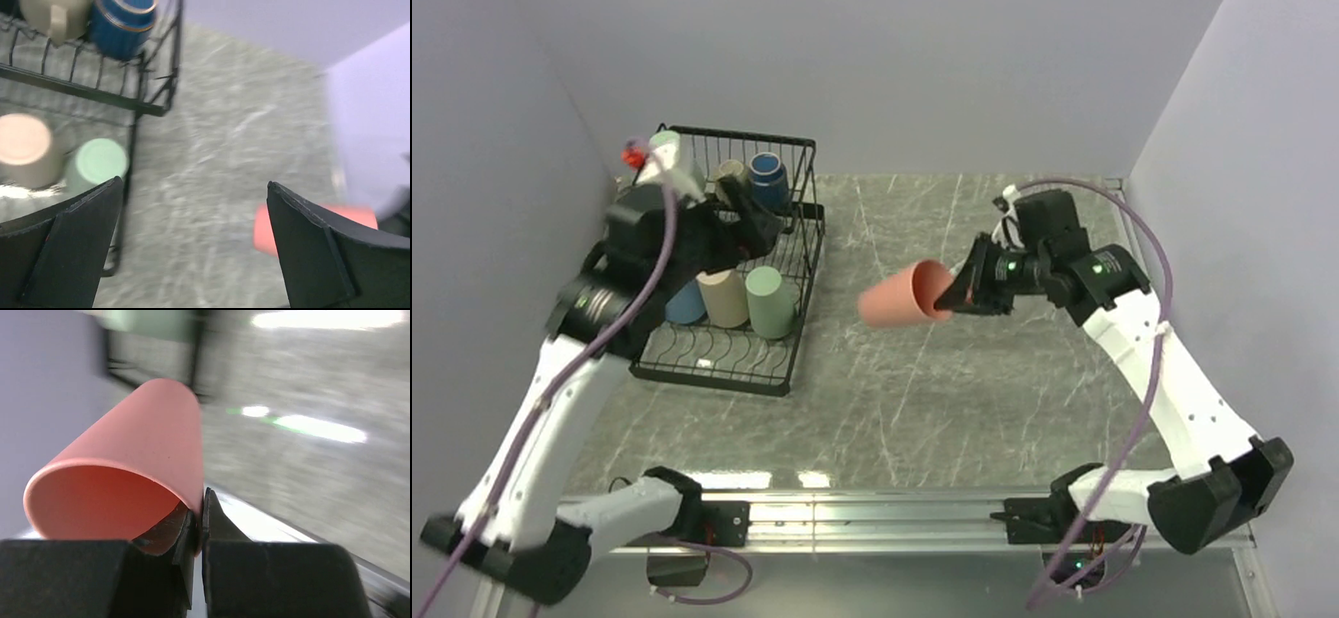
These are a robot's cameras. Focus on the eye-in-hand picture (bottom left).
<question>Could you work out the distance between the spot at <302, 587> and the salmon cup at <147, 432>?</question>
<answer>roughly 10.6 centimetres</answer>
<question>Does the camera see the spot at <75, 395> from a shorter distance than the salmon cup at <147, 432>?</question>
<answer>Nope.</answer>
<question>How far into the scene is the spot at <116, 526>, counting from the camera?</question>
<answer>The spot at <116, 526> sits about 15.3 centimetres away.</answer>
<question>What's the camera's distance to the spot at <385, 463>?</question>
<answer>It's about 30.5 centimetres away.</answer>
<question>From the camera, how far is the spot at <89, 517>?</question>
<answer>Around 14.6 centimetres.</answer>
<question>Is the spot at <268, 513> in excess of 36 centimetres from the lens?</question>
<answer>Yep.</answer>
